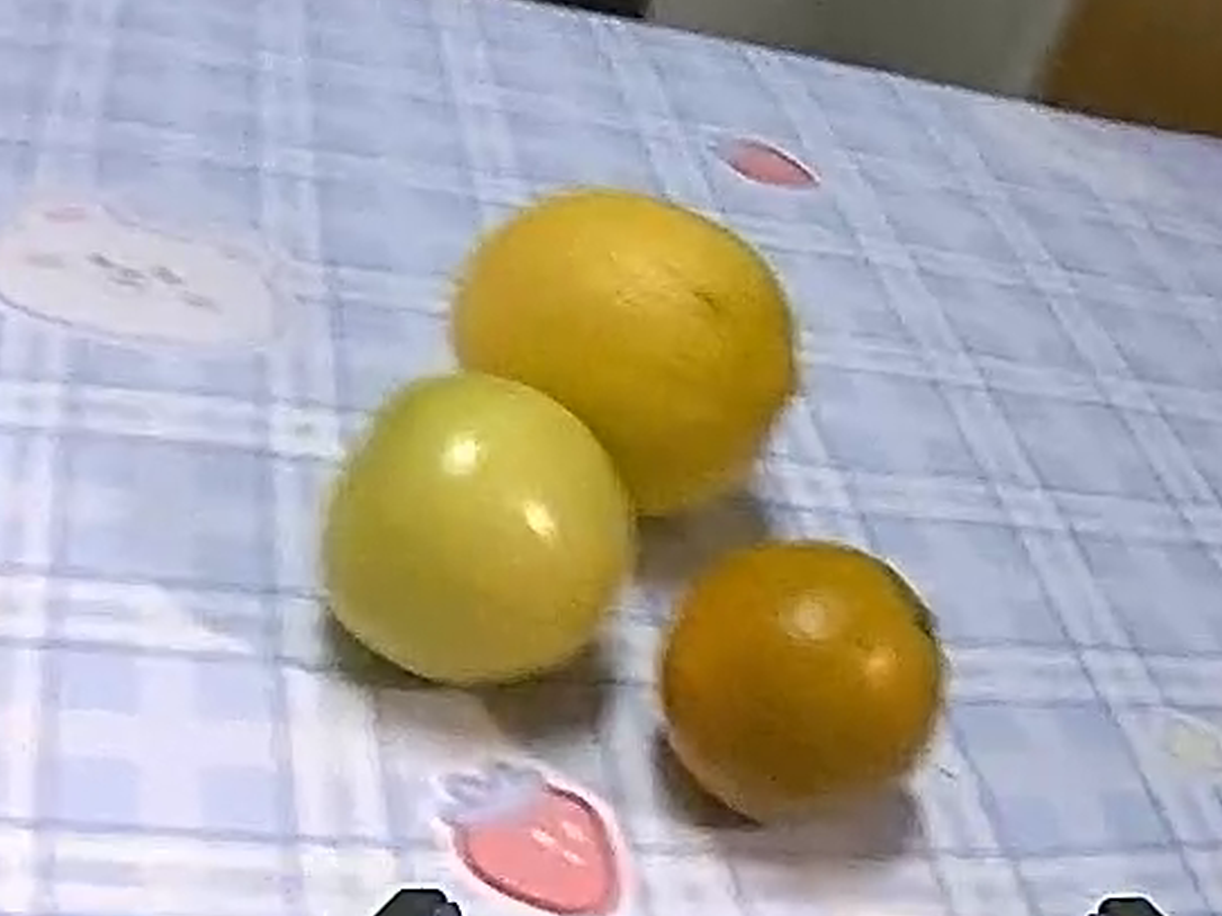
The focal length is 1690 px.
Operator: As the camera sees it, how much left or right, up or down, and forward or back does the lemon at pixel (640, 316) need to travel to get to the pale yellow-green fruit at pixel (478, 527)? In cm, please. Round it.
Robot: 2 cm left, 3 cm down and 4 cm back
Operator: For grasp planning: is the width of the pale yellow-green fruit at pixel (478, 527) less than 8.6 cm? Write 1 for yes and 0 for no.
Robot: 1
